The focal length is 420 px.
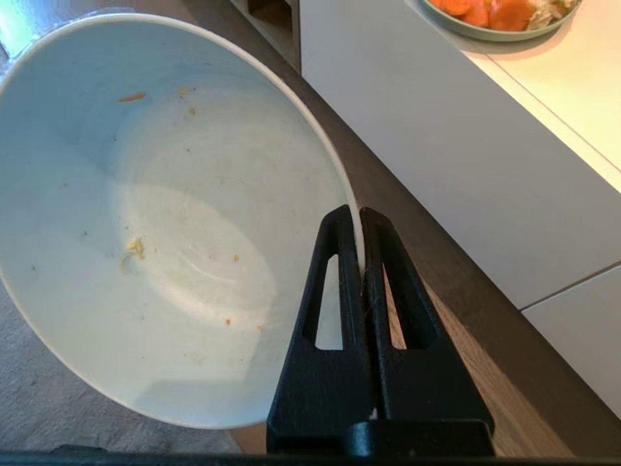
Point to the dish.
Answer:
(153,233)

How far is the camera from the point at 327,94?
0.783 meters

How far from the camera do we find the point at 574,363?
1.969 ft

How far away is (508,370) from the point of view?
2.349 feet

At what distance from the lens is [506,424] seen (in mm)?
678

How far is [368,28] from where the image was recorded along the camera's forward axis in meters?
0.560

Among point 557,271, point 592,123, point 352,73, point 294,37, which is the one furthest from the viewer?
point 294,37

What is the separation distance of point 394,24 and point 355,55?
0.124m

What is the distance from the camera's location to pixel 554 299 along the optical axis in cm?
55.2

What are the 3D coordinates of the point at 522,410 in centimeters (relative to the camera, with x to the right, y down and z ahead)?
(36.1, 30.1, 69.1)

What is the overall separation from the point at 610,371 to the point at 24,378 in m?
0.896

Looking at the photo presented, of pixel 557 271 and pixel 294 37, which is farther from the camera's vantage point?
pixel 294 37

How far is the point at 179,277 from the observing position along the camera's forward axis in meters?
0.190

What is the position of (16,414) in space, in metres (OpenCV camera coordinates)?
(-0.475, 0.293, 0.679)

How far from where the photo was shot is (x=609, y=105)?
416 millimetres

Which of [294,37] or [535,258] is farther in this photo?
[294,37]

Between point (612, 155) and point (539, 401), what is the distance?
1.590 feet

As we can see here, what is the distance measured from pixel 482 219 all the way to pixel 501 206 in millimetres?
56
